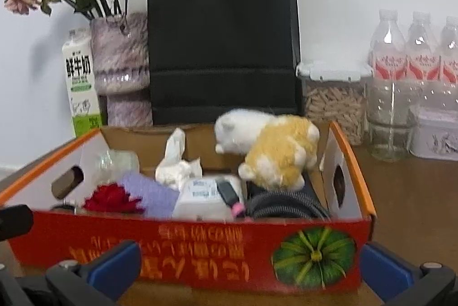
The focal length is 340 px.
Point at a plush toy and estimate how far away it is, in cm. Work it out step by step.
Pixel: (237, 128)
Edge pixels: (243, 154), (245, 109)
Apparent span = √((245 - 243)² + (154 - 109)²) = 45 px
True span ≈ 5.1 cm
Depth = focal length × true span / apparent span = 340 × 5.1 / 45 = 38.5 cm
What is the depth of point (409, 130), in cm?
45.5
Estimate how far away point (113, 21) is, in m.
0.525
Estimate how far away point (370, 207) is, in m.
0.220
